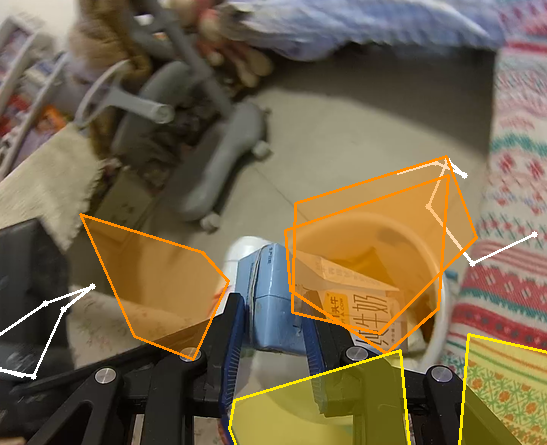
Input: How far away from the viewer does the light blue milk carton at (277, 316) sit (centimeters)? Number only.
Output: 9.6
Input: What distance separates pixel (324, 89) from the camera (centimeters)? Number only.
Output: 101.7
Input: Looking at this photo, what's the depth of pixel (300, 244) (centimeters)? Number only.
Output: 28.2
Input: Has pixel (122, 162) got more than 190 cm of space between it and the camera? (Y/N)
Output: N
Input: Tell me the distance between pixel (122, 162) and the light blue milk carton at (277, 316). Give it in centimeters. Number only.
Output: 162.9
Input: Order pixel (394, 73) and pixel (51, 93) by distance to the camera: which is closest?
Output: pixel (394, 73)
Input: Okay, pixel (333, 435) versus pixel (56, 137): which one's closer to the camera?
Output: pixel (333, 435)
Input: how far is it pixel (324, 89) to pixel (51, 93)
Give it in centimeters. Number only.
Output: 138.4
